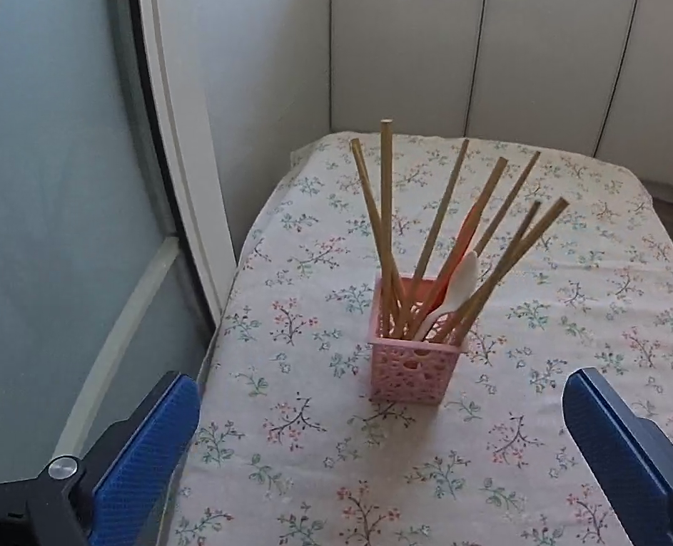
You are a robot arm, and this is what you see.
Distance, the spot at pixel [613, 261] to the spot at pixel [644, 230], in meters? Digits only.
0.116

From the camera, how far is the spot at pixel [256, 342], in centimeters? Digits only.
44.7

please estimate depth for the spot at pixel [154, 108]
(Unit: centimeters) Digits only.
29.0

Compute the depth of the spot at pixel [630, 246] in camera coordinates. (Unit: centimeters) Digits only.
54.7

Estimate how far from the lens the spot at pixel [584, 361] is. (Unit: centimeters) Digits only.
42.0

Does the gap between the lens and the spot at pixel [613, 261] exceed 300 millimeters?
Yes.

